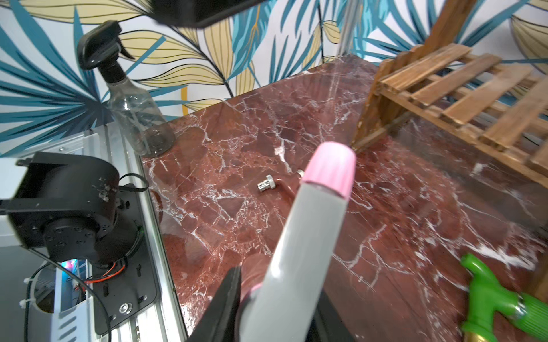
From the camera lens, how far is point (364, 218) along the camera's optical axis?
0.31 m

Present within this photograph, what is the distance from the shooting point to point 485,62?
29.9cm

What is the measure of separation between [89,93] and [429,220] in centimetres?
68.8

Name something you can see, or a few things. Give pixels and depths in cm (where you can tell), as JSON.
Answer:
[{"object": "black trigger", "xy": [102, 44], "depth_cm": 27.6}, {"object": "small metal fitting", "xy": [265, 184], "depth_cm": 33.6}, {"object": "clear pinkish bottle", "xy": [308, 236]}]

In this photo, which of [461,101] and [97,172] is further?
[461,101]

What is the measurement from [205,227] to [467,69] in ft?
1.50

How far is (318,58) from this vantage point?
0.70 meters

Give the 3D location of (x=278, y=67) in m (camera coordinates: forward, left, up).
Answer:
(0.624, -0.029, 0.303)

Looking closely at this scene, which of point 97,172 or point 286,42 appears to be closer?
point 97,172

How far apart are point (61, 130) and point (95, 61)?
0.897ft

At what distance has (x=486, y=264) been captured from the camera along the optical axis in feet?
0.88

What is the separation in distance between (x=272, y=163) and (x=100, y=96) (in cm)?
40.4

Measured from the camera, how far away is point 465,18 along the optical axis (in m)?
0.32

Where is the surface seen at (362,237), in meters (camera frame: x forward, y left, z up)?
(0.294, -0.142, -0.099)

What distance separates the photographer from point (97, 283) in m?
0.25

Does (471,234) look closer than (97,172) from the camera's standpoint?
No

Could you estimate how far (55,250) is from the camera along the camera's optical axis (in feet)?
0.62

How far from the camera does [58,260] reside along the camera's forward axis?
0.20 meters
